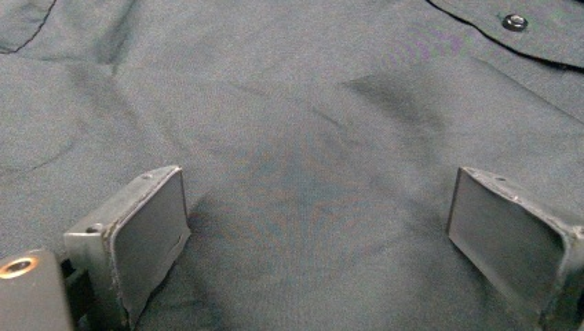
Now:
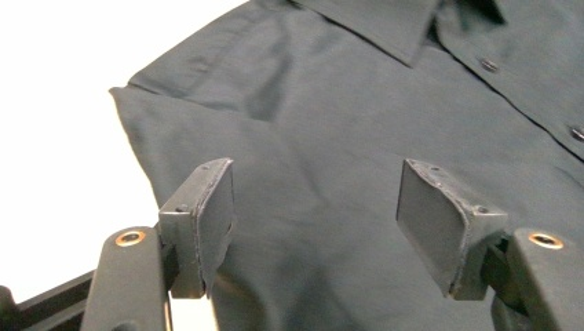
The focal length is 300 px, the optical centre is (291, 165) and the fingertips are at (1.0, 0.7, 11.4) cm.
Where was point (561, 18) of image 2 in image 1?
out of view
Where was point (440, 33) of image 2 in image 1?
out of view
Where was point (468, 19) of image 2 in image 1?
out of view
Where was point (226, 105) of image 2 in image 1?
[70, 56]
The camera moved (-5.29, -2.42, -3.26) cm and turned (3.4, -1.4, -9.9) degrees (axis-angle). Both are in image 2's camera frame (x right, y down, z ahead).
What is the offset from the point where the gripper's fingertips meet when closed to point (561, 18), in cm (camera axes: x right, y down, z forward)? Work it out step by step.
Match in image 1: out of view, so can't triangulate
Estimated depth ≈ 23.4 cm
Right of the camera = (x - centre x) * depth / focal length = (561 - 291) * 23.4 / 300 = 21.1 cm
Down from the camera = (y - centre y) * depth / focal length = (18 - 165) * 23.4 / 300 = -11.5 cm
From the fingertips = (right, down, depth) - fingertips = (21.1, -11.5, 23.4) - (1.0, 0.7, 11.4) = (20.1, -12.2, 12.0) cm
Is that point where the fingertips would close? no
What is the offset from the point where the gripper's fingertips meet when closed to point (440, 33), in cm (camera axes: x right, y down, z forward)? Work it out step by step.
Match in image 1: out of view, so can't triangulate
Estimated depth ≈ 21.5 cm
Right of the camera = (x - centre x) * depth / focal length = (440 - 291) * 21.5 / 300 = 10.7 cm
Down from the camera = (y - centre y) * depth / focal length = (33 - 165) * 21.5 / 300 = -9.5 cm
From the fingertips = (right, down, depth) - fingertips = (10.7, -9.5, 21.5) - (1.0, 0.7, 11.4) = (9.7, -10.2, 10.1) cm
Is that point where the fingertips would close? no
